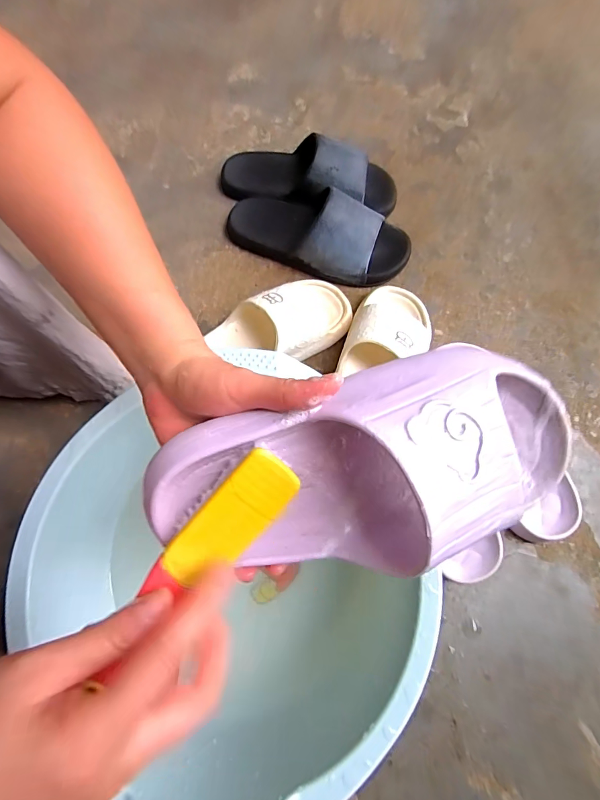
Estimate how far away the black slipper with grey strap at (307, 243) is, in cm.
56.3
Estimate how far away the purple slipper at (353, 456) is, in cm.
22.7
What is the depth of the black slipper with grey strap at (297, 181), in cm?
59.4
